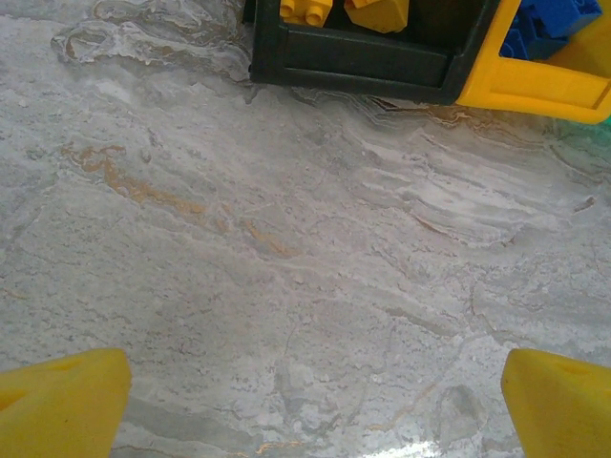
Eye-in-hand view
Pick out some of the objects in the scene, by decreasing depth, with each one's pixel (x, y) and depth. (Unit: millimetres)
1. blue toy block: [537, 39]; 256 mm
2. blue toy block: [513, 46]; 248 mm
3. yellow plastic bin: [575, 84]; 231 mm
4. black plastic bin: [431, 60]; 200 mm

